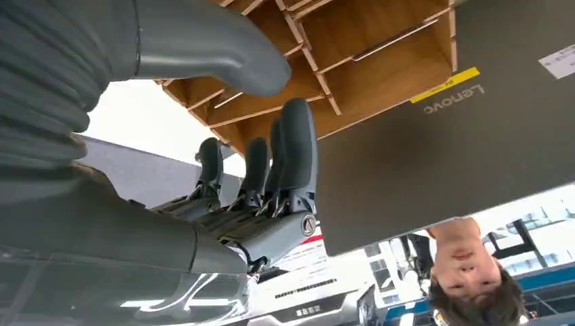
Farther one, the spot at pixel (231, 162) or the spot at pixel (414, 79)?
The spot at pixel (231, 162)
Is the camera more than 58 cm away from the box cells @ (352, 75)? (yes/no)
No
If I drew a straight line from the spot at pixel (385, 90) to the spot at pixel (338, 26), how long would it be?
6.7 cm
